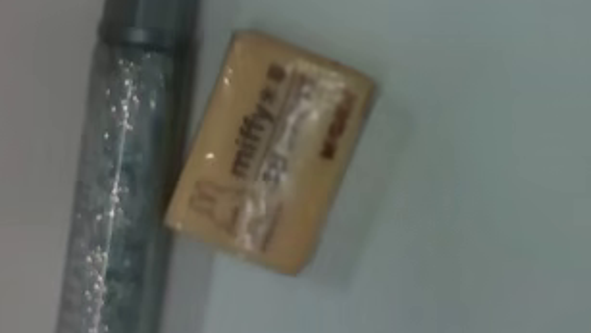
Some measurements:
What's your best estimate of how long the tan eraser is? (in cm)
3.2
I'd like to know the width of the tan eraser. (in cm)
2.2
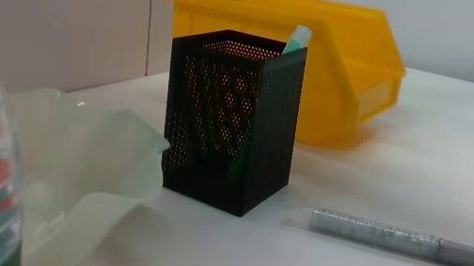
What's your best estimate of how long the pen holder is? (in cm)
13.5
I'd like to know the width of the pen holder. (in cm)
9.6
